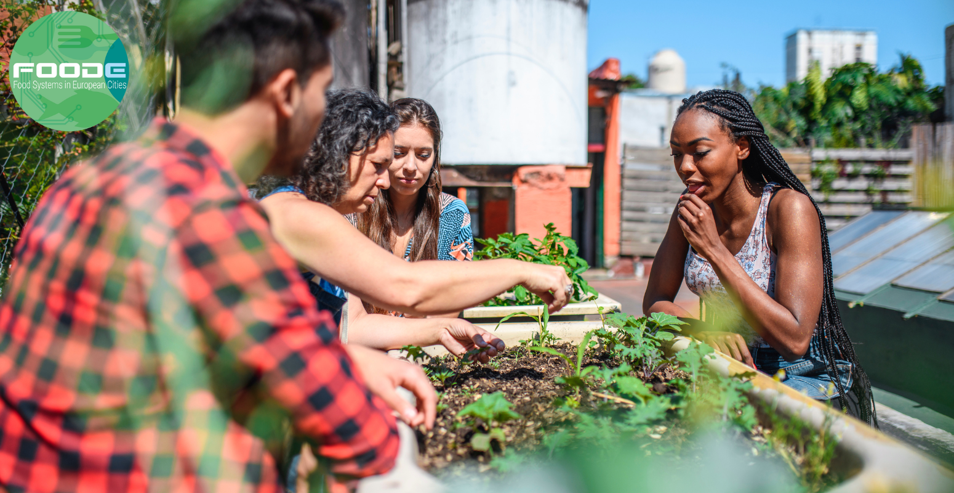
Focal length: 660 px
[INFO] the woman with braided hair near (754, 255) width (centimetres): 48.7
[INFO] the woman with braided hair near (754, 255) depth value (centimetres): 162.4
